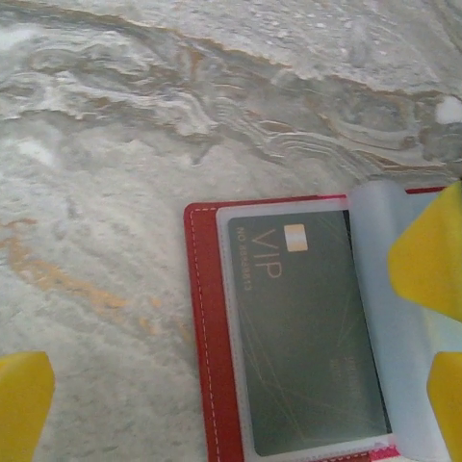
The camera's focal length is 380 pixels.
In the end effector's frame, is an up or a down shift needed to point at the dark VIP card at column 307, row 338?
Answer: down
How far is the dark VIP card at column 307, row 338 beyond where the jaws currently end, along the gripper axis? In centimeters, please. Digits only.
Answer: 4.3
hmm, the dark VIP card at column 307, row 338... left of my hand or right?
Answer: right
